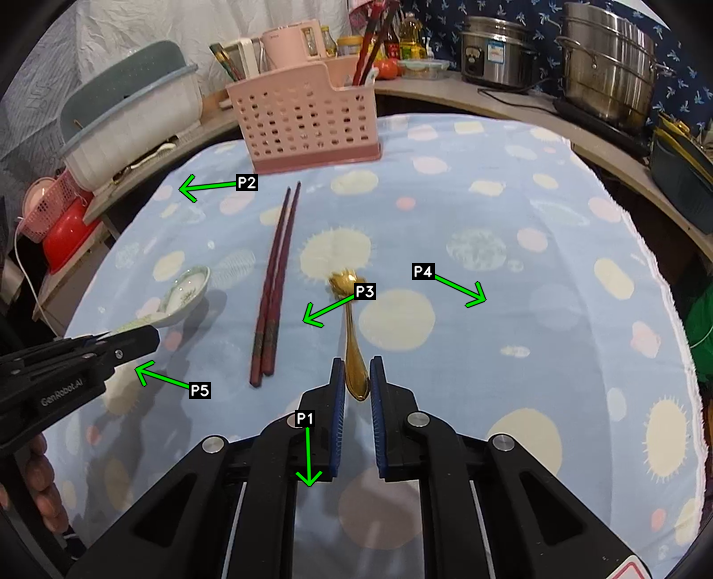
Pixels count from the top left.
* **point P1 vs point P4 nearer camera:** Point P1
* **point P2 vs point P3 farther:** Point P2
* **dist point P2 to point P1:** 48.4 cm
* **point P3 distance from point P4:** 12.8 cm
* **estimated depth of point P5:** 18.5 cm
